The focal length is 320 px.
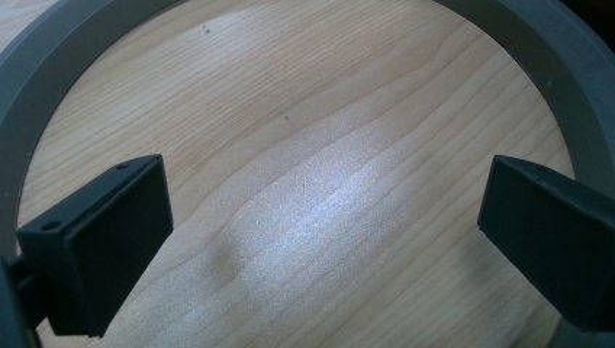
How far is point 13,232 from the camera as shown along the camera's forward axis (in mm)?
123

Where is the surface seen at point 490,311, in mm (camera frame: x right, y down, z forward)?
(62, 47, 106)

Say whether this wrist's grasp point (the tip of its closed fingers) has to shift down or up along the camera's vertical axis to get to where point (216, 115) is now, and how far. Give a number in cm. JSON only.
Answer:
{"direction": "up", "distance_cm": 2.2}

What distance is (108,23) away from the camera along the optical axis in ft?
0.518

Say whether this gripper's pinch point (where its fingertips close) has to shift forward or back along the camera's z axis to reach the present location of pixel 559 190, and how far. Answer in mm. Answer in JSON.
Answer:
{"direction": "back", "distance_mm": 39}

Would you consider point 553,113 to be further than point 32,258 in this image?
Yes

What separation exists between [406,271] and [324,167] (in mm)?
51

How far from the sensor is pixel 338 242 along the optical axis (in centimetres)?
11.8

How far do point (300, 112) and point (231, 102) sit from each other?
0.109 feet

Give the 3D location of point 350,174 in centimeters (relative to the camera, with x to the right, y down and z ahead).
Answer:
(1.7, 0.0, 12.8)

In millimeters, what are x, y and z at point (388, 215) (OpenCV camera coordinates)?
(31, 16, 121)

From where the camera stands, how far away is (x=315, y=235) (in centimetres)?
11.9

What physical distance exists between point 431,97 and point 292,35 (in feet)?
0.250

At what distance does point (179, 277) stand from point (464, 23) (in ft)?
0.579

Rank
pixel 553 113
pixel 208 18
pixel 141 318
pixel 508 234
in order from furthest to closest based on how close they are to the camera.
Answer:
pixel 208 18, pixel 553 113, pixel 141 318, pixel 508 234

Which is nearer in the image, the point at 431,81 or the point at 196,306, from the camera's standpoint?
the point at 196,306

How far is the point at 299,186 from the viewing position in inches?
5.01

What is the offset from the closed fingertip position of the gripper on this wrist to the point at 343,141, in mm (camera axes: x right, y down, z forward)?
(11, -9, 27)

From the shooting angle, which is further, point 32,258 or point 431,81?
point 431,81

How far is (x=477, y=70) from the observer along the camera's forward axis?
14.6 cm

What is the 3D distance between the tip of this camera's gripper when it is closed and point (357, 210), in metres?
0.028

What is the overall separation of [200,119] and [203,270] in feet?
0.219

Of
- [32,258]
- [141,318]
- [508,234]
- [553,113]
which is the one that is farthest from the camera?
[553,113]

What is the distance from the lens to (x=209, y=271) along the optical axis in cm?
11.6

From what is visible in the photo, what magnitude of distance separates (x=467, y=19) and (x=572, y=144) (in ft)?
0.259

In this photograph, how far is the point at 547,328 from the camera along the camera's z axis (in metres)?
0.103

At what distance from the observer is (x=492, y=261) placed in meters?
0.112
